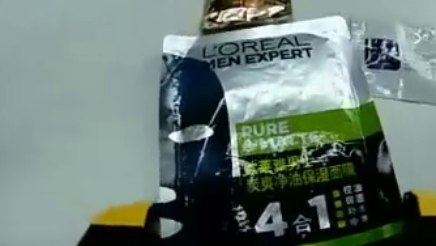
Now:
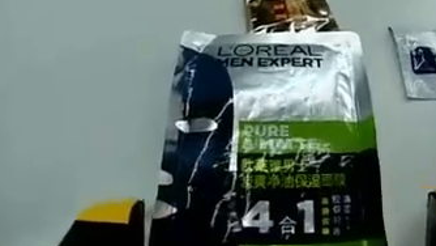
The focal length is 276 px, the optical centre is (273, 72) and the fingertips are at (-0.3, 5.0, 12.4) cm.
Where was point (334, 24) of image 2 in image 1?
[289, 10]
